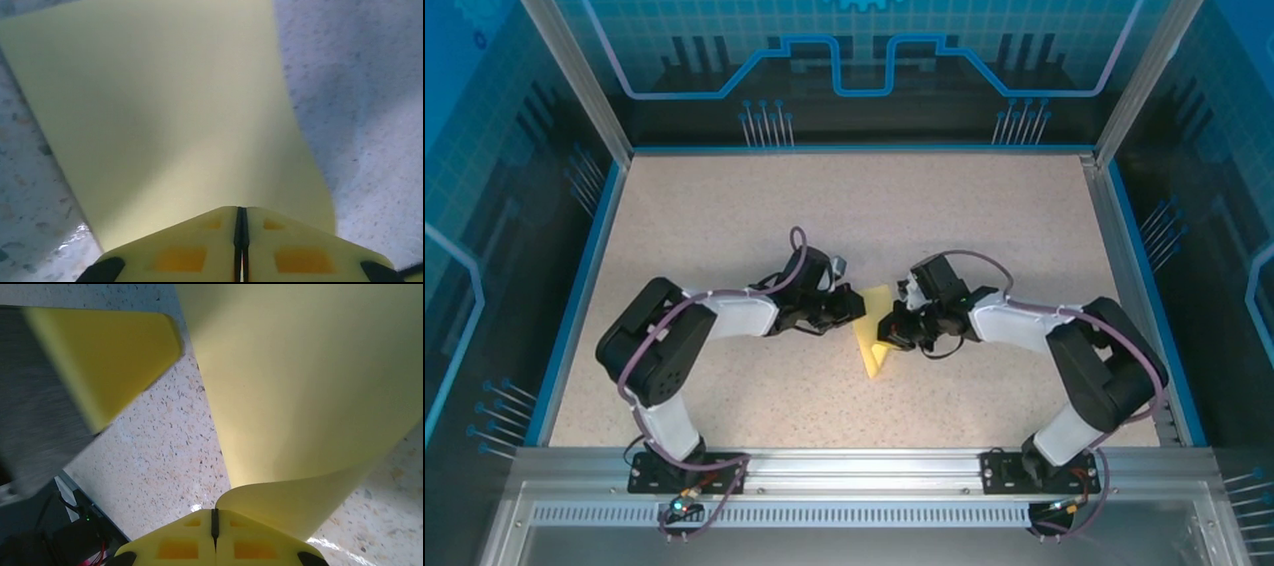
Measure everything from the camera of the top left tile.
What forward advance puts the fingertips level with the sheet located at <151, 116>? 2.3 centimetres
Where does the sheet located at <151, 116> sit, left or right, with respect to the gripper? Left
